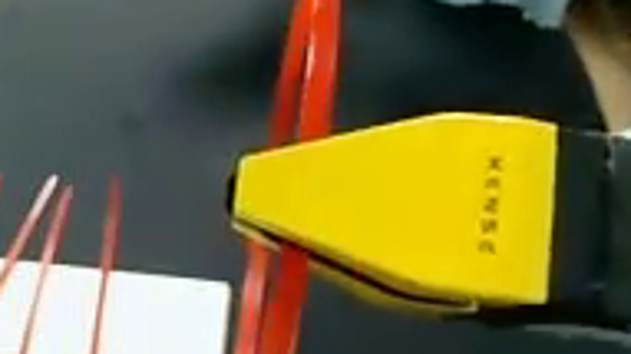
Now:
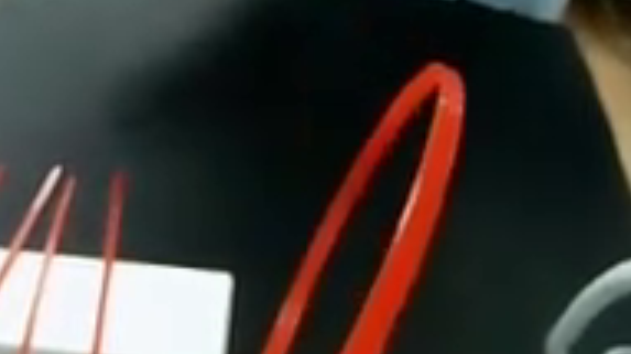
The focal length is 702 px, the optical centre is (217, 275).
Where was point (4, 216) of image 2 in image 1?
[2, 224]
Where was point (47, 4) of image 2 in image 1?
[46, 10]
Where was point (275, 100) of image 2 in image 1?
hidden
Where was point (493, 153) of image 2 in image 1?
hidden
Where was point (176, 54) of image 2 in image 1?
[174, 61]
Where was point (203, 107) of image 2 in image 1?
[201, 114]
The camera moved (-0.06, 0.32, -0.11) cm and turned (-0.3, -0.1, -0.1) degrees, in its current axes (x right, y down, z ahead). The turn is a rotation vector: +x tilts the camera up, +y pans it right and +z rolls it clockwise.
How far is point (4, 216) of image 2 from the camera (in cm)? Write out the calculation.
Same point in image 1: (2, 224)
Lens distortion: too large to triangulate
Depth ~ 55.4 cm
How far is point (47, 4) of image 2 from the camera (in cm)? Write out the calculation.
Same point in image 1: (46, 10)
Lens distortion: too large to triangulate
Depth ~ 70.2 cm
